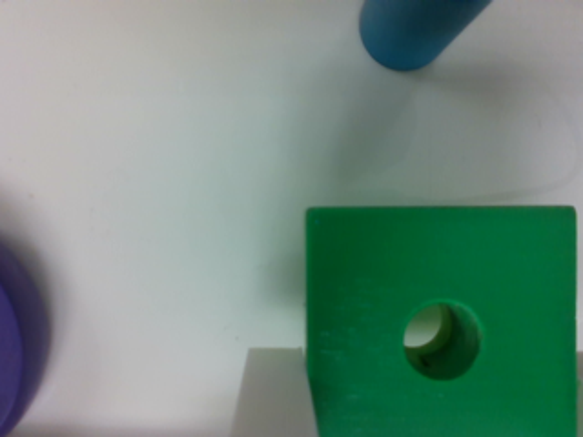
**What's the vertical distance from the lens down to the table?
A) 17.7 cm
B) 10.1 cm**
A) 17.7 cm

